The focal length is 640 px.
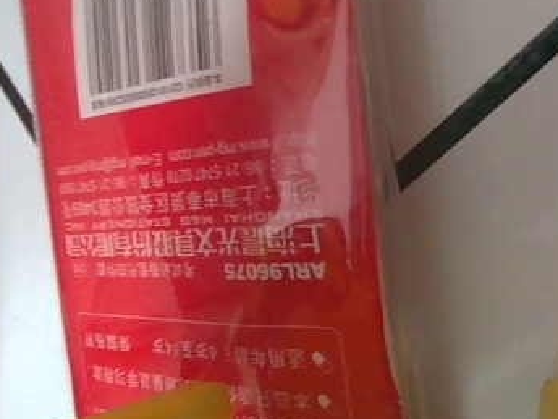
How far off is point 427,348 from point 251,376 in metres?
0.029

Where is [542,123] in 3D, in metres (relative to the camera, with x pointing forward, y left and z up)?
(0.084, -0.036, 0.012)

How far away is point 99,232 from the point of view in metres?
0.123

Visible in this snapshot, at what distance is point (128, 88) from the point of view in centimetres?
11.4

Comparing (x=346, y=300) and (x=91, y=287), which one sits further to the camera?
(x=91, y=287)

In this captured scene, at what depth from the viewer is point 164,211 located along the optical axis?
0.366ft

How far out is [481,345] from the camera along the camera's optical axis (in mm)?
93

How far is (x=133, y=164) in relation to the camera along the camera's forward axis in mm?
115

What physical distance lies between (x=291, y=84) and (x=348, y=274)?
29mm

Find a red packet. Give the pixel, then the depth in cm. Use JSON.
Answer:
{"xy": [227, 186], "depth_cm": 10.3}

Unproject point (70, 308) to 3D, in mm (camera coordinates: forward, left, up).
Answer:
(133, 40, -19)

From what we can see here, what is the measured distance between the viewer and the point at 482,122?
0.291ft

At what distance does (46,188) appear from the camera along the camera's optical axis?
136 millimetres

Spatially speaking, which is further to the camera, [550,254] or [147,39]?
[147,39]

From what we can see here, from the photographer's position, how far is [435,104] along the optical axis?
0.093m

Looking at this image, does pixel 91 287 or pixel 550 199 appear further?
pixel 91 287

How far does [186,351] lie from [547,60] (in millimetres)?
75

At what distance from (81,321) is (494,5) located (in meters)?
0.095
